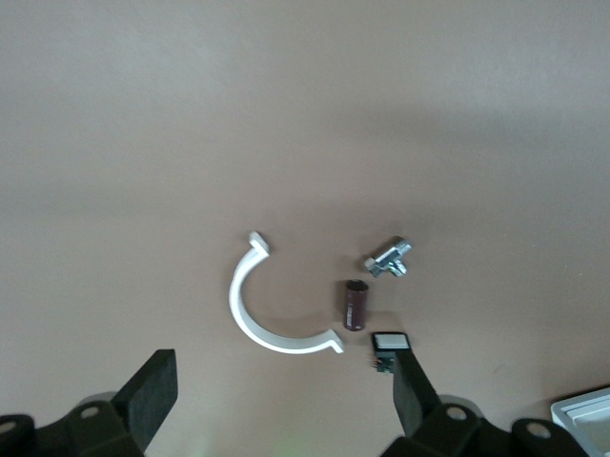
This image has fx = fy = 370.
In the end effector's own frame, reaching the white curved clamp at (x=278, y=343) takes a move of 3.0 cm left, 11.6 cm down and 32.5 cm forward.
